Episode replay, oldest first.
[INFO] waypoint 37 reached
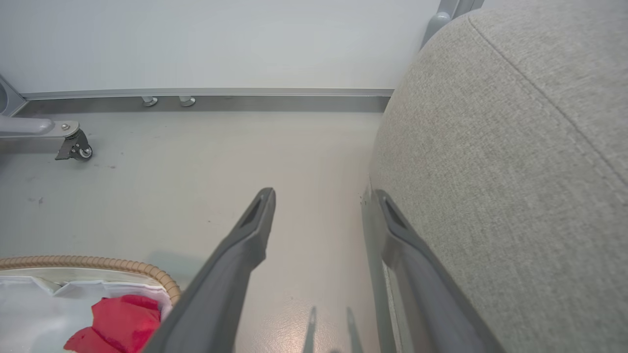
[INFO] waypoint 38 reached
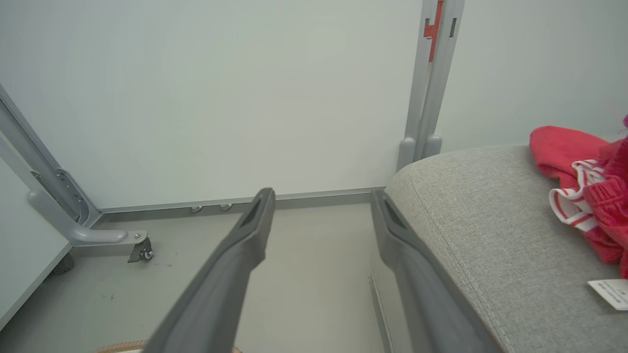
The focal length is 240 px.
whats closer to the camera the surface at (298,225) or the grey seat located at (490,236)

The grey seat located at (490,236)

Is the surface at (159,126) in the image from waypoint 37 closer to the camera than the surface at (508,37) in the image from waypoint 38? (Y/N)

N

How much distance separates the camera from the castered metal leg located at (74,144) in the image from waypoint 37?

47.8 cm

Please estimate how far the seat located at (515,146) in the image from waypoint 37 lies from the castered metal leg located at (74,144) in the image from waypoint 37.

70.0 cm

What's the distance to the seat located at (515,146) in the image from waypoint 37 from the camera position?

12.5 cm

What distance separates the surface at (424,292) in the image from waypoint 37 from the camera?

6.4 cm

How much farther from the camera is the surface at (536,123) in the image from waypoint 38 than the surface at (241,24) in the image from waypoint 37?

16.8 cm

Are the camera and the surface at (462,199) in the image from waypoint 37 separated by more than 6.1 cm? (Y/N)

Y

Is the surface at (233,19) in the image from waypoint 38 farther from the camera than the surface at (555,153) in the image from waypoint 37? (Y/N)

Y

